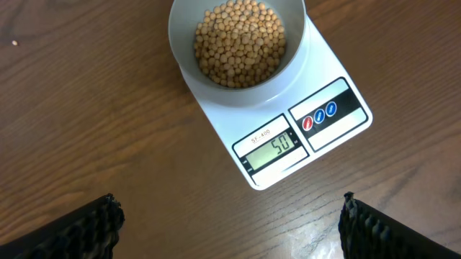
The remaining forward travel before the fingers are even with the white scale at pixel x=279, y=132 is 6.2 in.
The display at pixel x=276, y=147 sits 10.1 in from the camera.
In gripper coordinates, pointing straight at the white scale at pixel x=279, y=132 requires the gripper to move down.
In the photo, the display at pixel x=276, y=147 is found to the right of the gripper.
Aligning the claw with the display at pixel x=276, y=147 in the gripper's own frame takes 1.9 in right and 2.3 in down.
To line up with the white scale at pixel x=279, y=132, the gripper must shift right.
